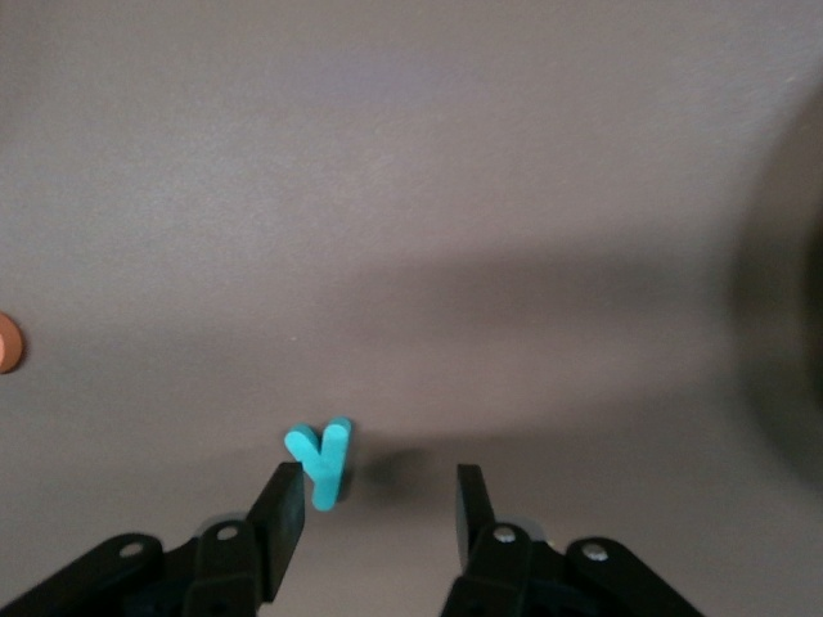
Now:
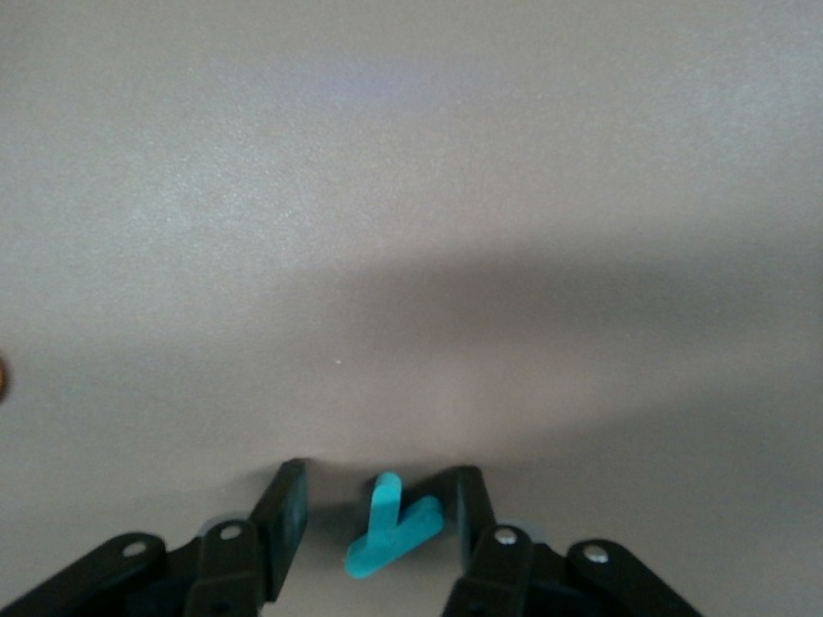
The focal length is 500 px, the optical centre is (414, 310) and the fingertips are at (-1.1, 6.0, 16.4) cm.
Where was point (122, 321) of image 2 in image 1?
[119, 301]
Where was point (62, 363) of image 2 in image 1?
[70, 334]
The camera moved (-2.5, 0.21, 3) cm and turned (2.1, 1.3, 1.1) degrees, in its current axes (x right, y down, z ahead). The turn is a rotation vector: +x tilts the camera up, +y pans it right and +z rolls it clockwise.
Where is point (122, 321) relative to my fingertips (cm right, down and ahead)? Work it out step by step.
Match in image 1: (119, 301)
Lens distortion: small, but the parallax is too slight for a reliable depth
Estimated depth ≈ 15.3 cm
Right of the camera = (x - centre x) * depth / focal length = (122 - 414) * 15.3 / 500 = -8.9 cm
Down from the camera = (y - centre y) * depth / focal length = (321 - 310) * 15.3 / 500 = 0.3 cm
From the fingertips = (right, down, depth) - fingertips = (-8.9, 0.3, 15.3) - (-1.1, 6.0, 16.4) = (-7.8, -5.7, -1.1) cm
Is that point where the fingertips would close? no
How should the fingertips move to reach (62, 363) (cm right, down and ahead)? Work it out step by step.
Match in image 1: (70, 334)
Lens distortion: small
Corrected for the turn = (70, 334) rotated by (-2.1, -1.3, -1.1) degrees = (53, 360)
Parallax in x = 53 - 62 = -9 px, too small to triangulate
Estimated depth ≈ 15.6 cm
Right of the camera ≈ -11.2 cm
Down from the camera ≈ 1.7 cm
From the fingertips = (right, down, depth) - fingertips = (-11.2, 1.7, 15.6) - (-1.1, 6.0, 16.4) = (-10.1, -4.3, -0.8) cm
Is that point where the fingertips would close? no
